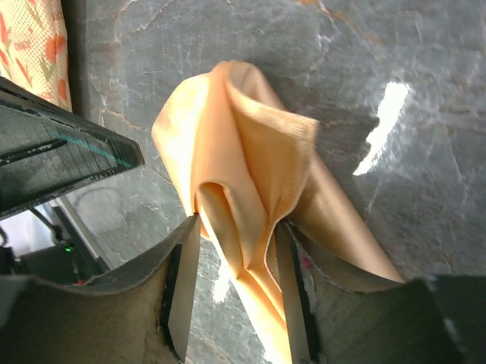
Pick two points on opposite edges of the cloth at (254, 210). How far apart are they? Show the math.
Real span ~ 6.5 cm
Edges: (208, 237), (326, 169)
Apparent span = sqrt((326 - 208)**2 + (237 - 169)**2) = 136 px
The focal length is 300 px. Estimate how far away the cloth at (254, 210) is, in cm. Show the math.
Depth = focal length * real span / apparent span = 300 * 6.5 / 136 = 14.3 cm
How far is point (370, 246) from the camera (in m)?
0.12
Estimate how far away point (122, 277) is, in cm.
7.6
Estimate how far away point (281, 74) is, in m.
0.14
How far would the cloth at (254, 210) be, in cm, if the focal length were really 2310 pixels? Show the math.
Depth = focal length * real span / apparent span = 2310 * 6.5 / 136 = 110.4 cm
